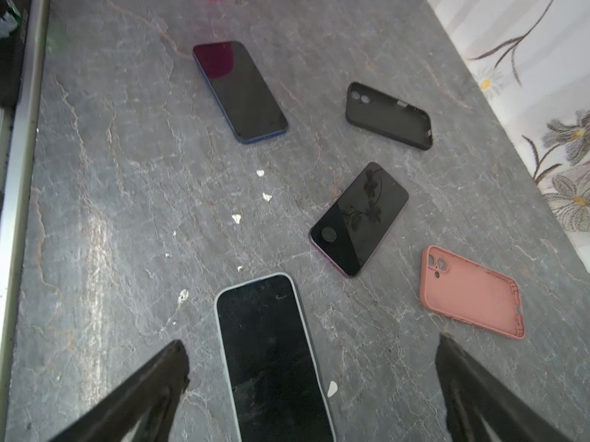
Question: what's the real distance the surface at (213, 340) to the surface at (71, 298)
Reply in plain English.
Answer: The real-world distance between the surface at (213, 340) and the surface at (71, 298) is approximately 11.5 cm.

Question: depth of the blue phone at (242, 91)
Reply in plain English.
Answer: The estimated depth of the blue phone at (242, 91) from the camera is 32.5 cm.

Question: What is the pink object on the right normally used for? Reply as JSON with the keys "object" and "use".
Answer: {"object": "phone case", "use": "protecting a phone from knocks and scratches"}

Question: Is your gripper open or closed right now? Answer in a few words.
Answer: It is open

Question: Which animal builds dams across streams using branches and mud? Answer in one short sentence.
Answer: Beavers build dams across streams.

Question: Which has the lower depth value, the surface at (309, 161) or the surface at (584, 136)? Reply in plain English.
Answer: In the depth comparison of the surface at (309, 161) and the surface at (584, 136), the closer one is the surface at (309, 161).

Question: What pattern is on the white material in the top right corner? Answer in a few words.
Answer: Flowers and stems

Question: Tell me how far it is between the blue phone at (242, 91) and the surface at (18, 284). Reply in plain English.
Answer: Taking depth into account, the blue phone at (242, 91) and the surface at (18, 284) are 27.6 cm apart.

